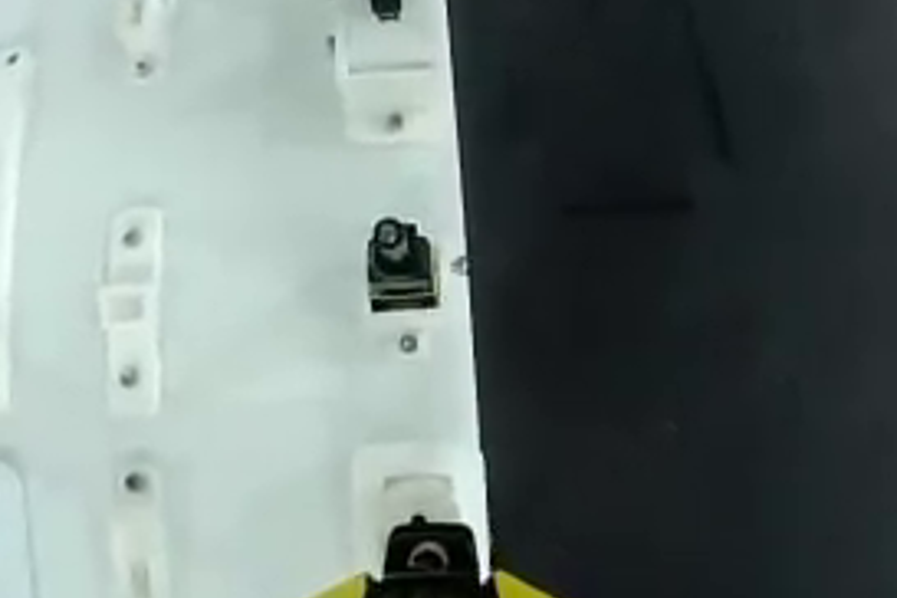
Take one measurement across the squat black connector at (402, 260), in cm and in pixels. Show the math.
Physical size ≈ 2.1 cm
Endpoints: (402, 221), (402, 310)
Size in the image = 310 - 221 = 89 px
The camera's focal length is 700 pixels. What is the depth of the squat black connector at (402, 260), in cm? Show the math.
Depth = focal length * physical size / size in the image = 700 * 2.1 / 89 = 16.5 cm
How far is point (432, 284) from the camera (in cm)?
16.5
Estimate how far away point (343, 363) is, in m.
0.182
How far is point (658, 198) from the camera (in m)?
0.200
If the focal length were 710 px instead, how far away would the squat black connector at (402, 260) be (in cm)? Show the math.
Depth = focal length * physical size / size in the image = 710 * 2.1 / 89 = 16.8 cm
